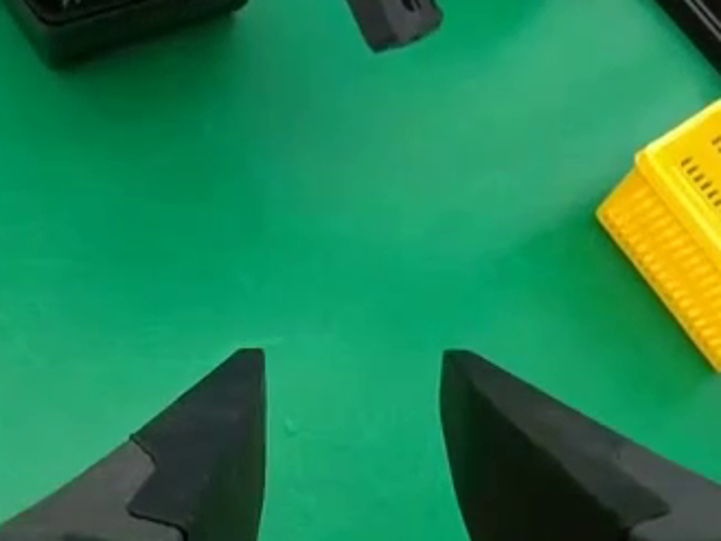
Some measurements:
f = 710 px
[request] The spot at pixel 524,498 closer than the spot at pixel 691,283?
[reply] Yes.
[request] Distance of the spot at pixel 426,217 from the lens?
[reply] Roughly 0.425 meters.
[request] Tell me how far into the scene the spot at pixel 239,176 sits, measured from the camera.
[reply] Roughly 0.382 meters.
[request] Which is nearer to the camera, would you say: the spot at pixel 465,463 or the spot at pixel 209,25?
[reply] The spot at pixel 465,463.
